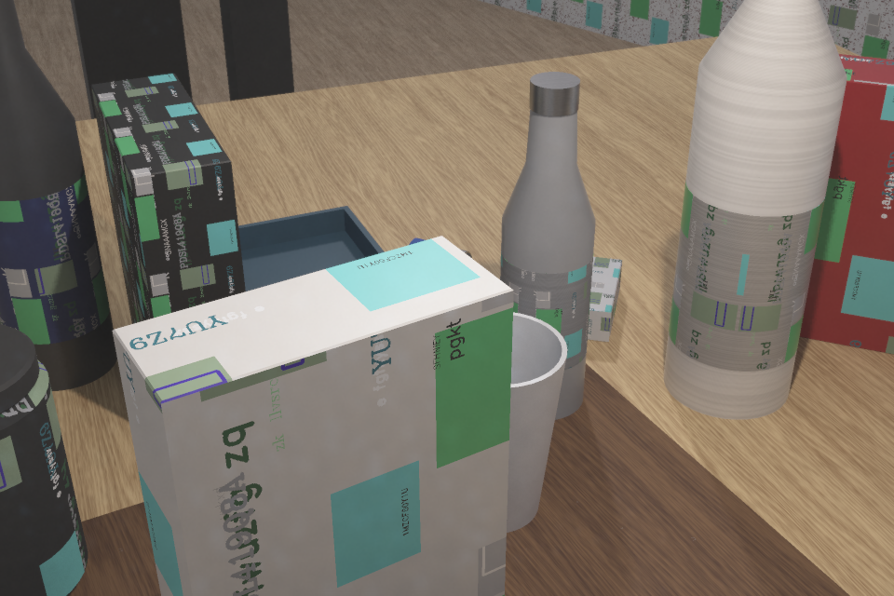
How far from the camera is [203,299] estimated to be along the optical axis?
27.72 inches

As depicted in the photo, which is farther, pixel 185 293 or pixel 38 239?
pixel 38 239

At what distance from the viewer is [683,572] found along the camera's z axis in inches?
25.28

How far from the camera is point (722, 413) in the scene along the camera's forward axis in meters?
0.770

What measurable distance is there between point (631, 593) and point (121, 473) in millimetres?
331

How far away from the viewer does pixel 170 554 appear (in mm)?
472

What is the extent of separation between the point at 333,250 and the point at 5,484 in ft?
1.479

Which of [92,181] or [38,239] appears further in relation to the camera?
[92,181]

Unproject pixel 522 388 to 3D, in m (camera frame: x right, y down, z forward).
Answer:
(0.041, 0.049, 0.605)

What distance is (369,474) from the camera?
47.8cm

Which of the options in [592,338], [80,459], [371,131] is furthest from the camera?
[371,131]

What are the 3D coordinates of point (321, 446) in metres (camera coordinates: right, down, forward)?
(-0.051, 0.060, 0.457)

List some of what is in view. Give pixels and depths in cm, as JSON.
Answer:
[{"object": "bottle", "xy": [552, 229], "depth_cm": 69.4}]

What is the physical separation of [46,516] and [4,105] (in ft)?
0.884

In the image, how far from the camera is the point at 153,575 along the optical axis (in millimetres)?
642

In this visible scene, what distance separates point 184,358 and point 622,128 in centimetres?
86.7

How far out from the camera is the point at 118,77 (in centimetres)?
216.4

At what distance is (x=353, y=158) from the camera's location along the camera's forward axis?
1.153 metres
